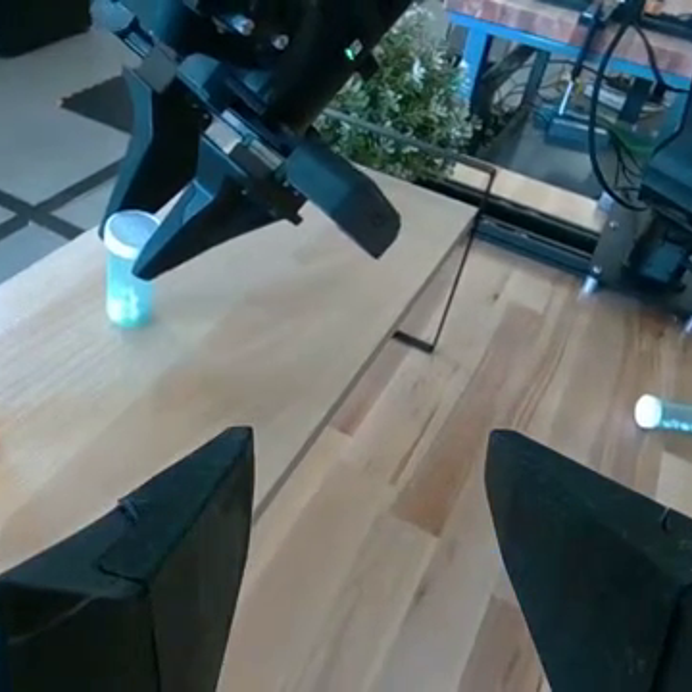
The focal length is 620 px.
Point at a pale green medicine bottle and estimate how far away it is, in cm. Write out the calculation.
Location: (123, 273)
Endpoints: (123, 327), (132, 212)
Size in the image = √((132 - 123)² + (327 - 212)²) = 115 px
Physical size ≈ 6.3 cm
Distance = focal length · physical size / size in the image = 620 · 6.3 / 115 = 34.0 cm
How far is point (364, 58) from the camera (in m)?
0.269
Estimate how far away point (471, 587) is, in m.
0.407
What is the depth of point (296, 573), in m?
0.401
